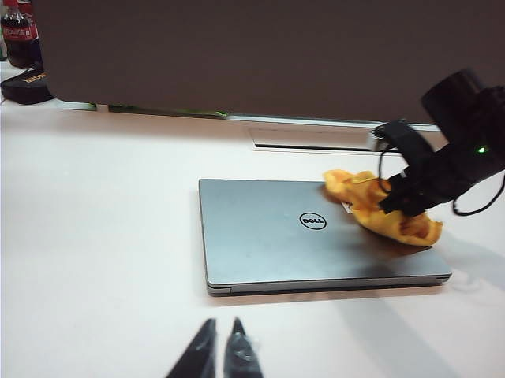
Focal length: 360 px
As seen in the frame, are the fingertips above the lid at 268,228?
no
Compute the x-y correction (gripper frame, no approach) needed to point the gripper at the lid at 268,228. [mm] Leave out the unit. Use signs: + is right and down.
19, 208
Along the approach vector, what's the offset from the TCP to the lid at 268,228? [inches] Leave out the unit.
13.5
